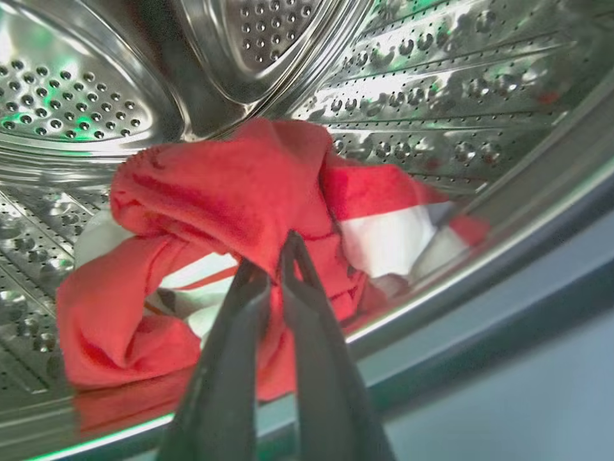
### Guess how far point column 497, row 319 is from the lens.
It's about 129 millimeters away.

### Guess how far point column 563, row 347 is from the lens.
It's about 115 millimeters away.

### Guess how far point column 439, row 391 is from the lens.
It's about 131 millimeters away.

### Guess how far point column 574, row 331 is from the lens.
It's about 113 millimeters away.

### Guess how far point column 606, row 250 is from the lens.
It's about 111 millimeters away.

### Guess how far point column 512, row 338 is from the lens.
It's about 124 millimeters away.

